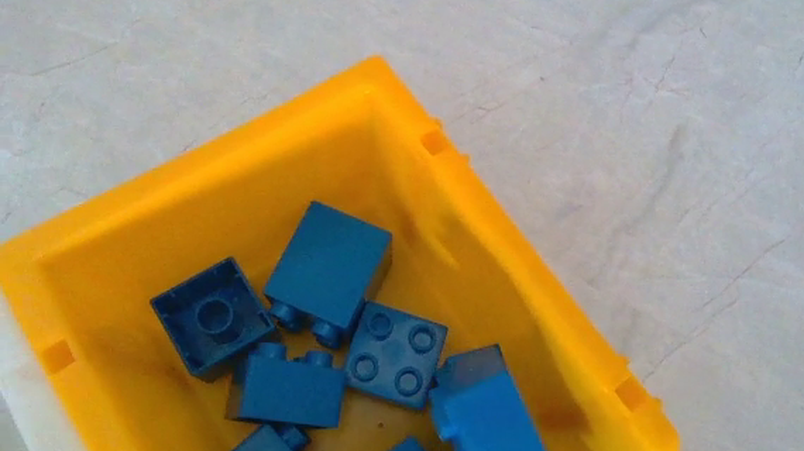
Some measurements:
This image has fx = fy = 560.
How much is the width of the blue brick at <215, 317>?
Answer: Maybe 3.1 centimeters.
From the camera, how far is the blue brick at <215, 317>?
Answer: The camera is 19.4 centimeters from the blue brick at <215, 317>.
